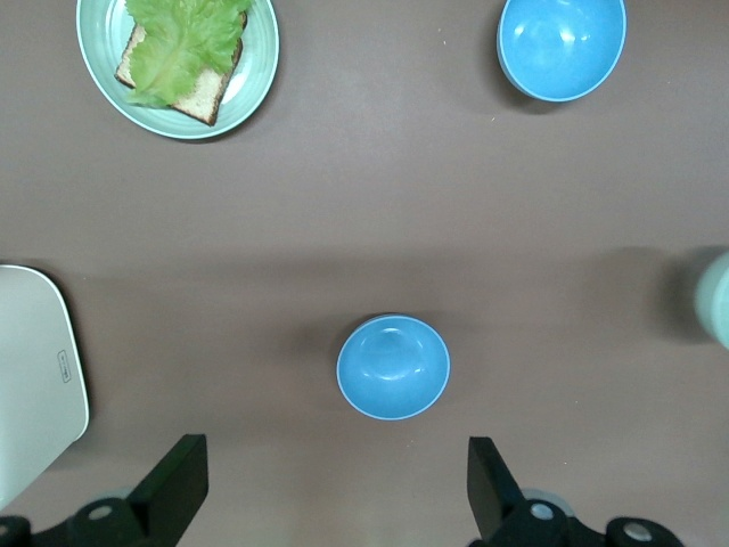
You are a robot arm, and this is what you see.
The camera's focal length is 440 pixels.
Input: Point to a blue bowl, then give the depth in centimeters.
Output: (393,367), 57 cm
Input: What's the camera depth reading for the surface at (132,141)? No need to be exact.
Output: 49 cm
